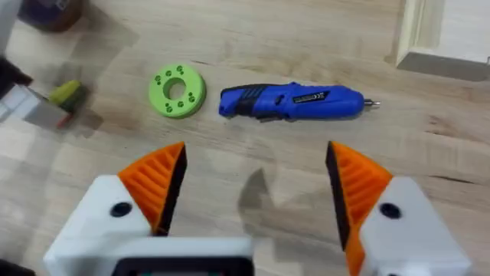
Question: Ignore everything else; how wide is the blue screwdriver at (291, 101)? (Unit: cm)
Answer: 5.0 cm or so.

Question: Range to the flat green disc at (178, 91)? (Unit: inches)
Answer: I'd estimate 18.0 in.

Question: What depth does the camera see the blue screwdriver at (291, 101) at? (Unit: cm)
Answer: It's roughly 38.7 cm from the lens.

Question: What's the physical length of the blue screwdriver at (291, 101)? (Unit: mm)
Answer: Estimated 203 mm.

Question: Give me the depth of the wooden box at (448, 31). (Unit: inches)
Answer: Its depth is about 14.6 in.

